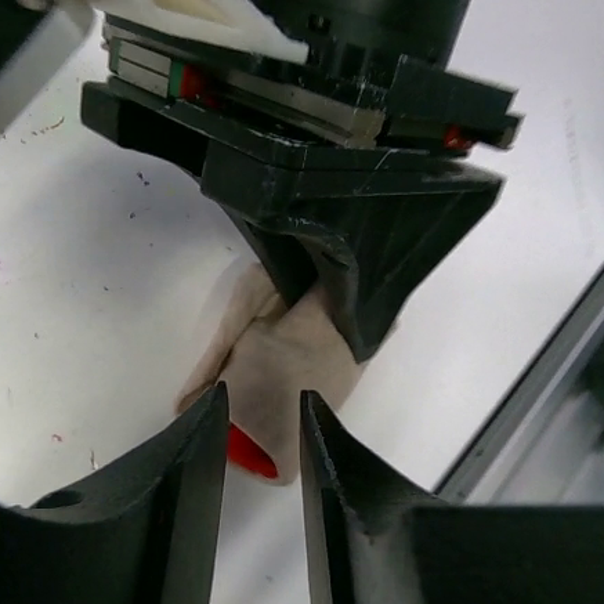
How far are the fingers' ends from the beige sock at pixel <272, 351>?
Around 3.6 cm.
